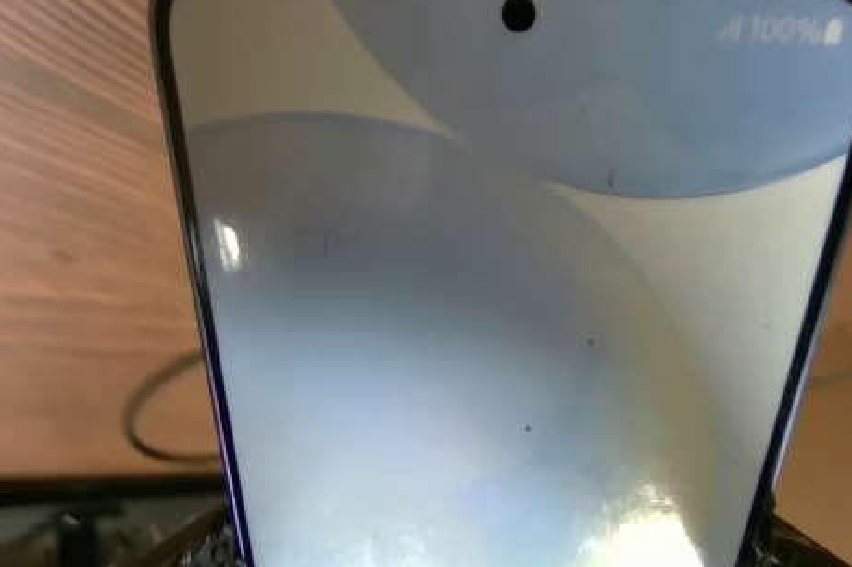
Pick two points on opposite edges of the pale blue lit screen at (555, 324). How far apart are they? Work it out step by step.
Physical size ≈ 7.2 cm
Edges: (202, 324), (821, 324)
Size in the image = 821 − 202 = 619 px
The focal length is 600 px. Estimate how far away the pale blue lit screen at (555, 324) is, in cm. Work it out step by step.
Distance = focal length × physical size ÷ size in the image = 600 × 7.2 ÷ 619 = 7.0 cm
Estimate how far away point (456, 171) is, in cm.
6.4
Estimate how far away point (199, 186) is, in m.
0.065
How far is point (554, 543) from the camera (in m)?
0.082
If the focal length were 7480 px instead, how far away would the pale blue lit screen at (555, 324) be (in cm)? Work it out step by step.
Distance = focal length × physical size ÷ size in the image = 7480 × 7.2 ÷ 619 = 87.0 cm
